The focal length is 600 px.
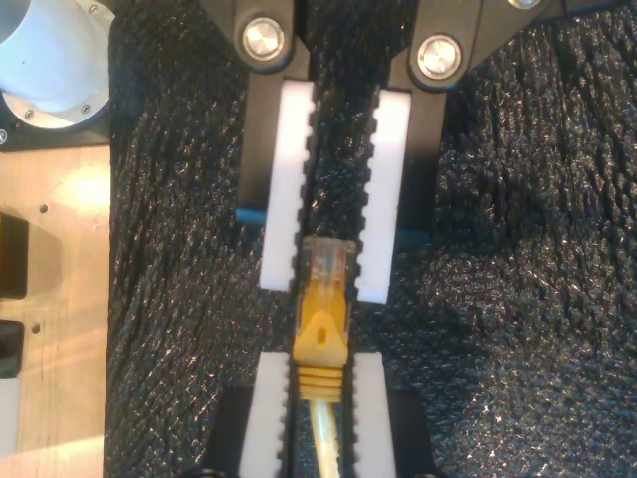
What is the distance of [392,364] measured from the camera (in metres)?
0.385

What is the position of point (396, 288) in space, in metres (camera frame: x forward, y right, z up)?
(0.393, 0.046, -0.033)

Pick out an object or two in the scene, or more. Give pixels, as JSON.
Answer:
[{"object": "yellow boot", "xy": [320, 334]}, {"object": "clear plug", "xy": [325, 264]}]

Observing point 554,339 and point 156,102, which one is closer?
point 554,339

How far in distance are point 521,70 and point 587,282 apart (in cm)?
14.2

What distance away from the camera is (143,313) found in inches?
16.77

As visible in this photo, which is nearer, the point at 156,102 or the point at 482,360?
the point at 482,360

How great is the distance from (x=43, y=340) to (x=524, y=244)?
0.414 metres

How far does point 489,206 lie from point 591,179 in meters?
0.064

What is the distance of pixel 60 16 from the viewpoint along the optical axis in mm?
504

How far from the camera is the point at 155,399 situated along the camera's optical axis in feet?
1.361

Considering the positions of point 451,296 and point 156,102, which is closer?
point 451,296

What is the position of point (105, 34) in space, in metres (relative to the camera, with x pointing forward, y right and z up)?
(0.567, -0.205, 0.188)

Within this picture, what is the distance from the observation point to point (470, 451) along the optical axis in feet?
1.208

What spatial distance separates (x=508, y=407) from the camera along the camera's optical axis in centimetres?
36.8

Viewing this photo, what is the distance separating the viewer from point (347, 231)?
0.404 metres

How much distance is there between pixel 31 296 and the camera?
0.548 meters
